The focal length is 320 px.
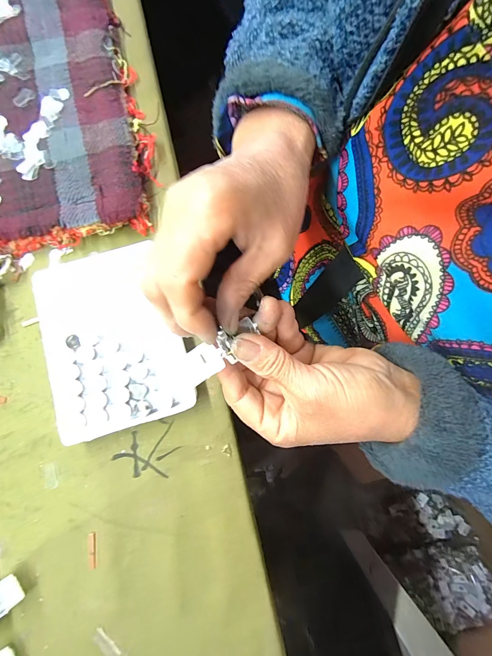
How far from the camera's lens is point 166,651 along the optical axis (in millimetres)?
199

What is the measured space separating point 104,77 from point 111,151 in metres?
0.079

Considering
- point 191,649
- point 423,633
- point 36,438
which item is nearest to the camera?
point 191,649

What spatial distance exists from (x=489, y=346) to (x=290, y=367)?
122mm

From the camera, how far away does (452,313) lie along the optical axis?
202 mm

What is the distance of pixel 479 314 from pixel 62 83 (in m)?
0.367

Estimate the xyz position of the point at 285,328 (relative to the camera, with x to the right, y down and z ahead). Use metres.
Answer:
(0.026, 0.001, 0.210)

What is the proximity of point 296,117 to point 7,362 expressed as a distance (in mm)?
266

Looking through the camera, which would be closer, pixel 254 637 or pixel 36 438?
pixel 254 637

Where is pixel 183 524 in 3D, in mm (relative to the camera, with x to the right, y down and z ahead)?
(-43, 134, 216)

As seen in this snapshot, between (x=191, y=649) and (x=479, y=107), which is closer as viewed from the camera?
(x=479, y=107)

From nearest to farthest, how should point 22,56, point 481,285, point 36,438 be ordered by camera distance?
point 481,285 → point 36,438 → point 22,56

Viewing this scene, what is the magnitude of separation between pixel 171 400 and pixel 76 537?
0.110 m

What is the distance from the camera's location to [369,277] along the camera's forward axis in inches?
10.22

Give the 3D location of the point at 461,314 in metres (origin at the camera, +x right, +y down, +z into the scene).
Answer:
(0.134, -0.008, 0.197)

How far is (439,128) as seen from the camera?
16.8 centimetres

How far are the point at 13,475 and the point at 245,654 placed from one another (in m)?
0.193

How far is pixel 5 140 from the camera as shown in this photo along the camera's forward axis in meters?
0.265

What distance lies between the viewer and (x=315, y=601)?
0.631 metres

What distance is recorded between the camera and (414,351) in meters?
0.212

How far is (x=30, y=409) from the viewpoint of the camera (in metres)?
0.235

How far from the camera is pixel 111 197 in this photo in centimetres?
24.7
